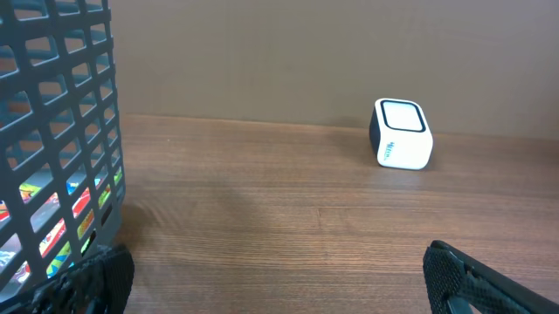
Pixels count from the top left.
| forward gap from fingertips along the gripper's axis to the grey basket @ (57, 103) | 114mm |
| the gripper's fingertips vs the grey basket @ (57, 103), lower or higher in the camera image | lower |
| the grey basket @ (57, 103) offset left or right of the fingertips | 149mm to the left |
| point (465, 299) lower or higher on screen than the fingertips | lower |
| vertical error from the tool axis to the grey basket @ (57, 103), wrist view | 22mm up |
